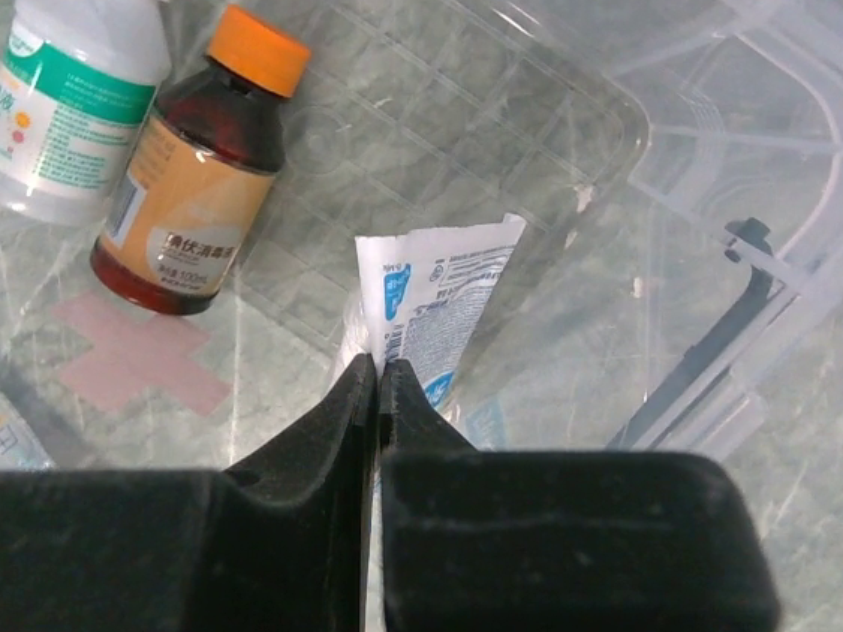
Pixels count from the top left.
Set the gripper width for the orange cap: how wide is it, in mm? I'd estimate 16 millimetres.
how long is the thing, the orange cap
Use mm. About 27 millimetres, I think.
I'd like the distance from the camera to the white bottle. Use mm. Close to 176 millimetres.
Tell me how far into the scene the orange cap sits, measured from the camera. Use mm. It's 173 millimetres away.
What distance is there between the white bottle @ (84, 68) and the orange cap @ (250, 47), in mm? Somewhere around 52 millimetres.
